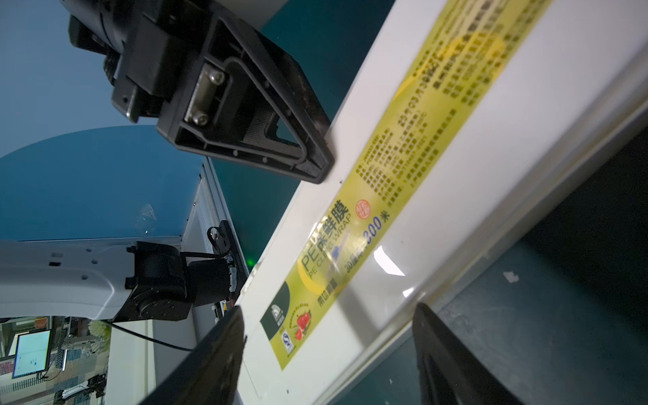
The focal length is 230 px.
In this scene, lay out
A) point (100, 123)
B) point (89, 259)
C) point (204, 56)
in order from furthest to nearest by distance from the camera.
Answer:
point (100, 123) → point (89, 259) → point (204, 56)

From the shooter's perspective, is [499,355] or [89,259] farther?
[89,259]

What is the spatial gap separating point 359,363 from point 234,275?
12.16 inches

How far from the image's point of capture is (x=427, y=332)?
0.268 feet

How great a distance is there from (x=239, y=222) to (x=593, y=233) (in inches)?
15.41

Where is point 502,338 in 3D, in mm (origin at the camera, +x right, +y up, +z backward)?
(101, -72, -134)

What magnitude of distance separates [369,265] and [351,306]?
0.021 meters

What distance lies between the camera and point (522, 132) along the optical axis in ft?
0.214

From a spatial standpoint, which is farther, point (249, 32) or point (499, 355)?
point (499, 355)

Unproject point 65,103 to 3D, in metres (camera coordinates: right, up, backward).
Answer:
(-0.459, 0.163, -0.398)

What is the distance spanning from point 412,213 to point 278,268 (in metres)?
0.088

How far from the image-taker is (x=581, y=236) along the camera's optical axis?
0.113 m

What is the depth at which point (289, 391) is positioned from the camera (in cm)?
13.4

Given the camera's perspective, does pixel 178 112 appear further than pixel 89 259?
No

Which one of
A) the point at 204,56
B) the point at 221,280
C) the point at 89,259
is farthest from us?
the point at 221,280

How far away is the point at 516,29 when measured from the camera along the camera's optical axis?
0.065 metres

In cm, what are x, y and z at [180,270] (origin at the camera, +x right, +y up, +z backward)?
(-20.5, -9.0, -33.3)

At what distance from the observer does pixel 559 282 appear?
11.9cm

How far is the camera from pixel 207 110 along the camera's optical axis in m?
0.107

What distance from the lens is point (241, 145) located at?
10.8 cm

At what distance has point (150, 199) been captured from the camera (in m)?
0.591

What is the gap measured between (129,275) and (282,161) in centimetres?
29.4

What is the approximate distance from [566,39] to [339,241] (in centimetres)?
9.6
